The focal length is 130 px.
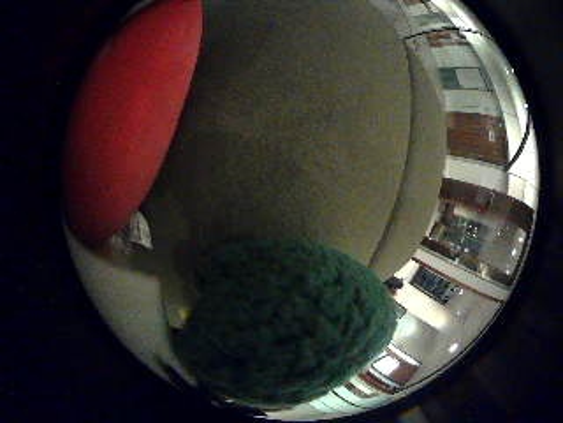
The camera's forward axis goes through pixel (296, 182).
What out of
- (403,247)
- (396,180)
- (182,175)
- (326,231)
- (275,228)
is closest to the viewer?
(182,175)

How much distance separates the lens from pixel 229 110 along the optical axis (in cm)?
6.7

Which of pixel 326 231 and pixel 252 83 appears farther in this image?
pixel 326 231

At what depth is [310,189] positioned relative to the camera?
0.340 ft

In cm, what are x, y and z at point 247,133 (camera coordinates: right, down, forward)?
(-3.1, -2.8, 7.5)

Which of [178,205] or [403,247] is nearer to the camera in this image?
[178,205]

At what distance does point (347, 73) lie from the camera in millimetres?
96

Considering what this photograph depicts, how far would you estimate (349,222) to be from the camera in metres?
0.14

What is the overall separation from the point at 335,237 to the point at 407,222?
0.25 meters

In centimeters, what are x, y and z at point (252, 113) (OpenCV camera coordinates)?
(-2.8, -4.0, 7.3)

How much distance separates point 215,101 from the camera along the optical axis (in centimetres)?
6.1

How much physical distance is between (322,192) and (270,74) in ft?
0.32

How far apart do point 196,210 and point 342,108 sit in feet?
0.44

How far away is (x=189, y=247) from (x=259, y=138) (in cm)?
9.2

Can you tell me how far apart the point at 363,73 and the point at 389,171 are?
4.98 inches

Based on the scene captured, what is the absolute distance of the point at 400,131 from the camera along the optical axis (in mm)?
153

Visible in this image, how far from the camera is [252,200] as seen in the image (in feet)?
0.28

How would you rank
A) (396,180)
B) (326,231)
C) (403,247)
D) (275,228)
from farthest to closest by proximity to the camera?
(403,247) > (396,180) > (326,231) > (275,228)

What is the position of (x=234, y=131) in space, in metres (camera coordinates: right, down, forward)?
(-0.038, -0.029, 0.071)

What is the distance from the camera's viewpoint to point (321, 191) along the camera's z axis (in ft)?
0.36

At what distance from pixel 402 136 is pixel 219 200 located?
9.19 inches

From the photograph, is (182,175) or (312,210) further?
(312,210)

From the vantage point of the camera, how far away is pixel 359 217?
0.472 ft
